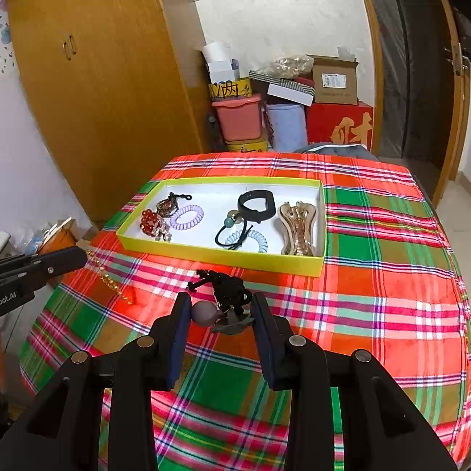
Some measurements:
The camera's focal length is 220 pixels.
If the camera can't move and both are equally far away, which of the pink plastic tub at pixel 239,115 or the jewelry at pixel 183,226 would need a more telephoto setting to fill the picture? The jewelry
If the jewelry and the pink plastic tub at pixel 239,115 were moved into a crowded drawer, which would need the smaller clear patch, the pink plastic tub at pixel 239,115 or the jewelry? The jewelry
